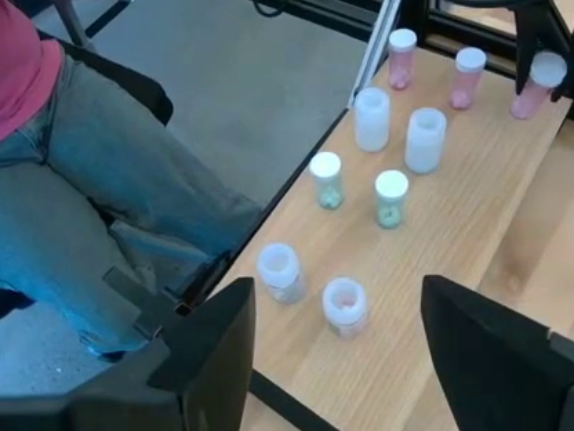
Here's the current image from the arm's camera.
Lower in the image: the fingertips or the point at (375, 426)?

In the image, the point at (375, 426) appears lower than the fingertips.

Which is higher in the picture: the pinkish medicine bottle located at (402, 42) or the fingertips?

The pinkish medicine bottle located at (402, 42) is higher in the picture.

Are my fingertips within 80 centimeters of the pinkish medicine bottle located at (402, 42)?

Yes

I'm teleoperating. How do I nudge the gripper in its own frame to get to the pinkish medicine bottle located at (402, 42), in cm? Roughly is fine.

Move the gripper 9 centimeters to the right, 7 centimeters up and 39 centimeters forward.

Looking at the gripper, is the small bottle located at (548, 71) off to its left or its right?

Looks like right.

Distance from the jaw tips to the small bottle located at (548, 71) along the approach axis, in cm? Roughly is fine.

Estimated 27 centimeters.

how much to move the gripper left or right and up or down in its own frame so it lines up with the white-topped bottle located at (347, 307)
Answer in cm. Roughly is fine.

In gripper coordinates, pointing the fingers straight at the white-topped bottle located at (347, 307) calls for a shift of 2 centimeters to the right and 12 centimeters down.

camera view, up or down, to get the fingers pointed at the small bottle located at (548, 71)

Go up.

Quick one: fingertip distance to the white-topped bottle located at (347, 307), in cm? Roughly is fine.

roughly 23 centimeters

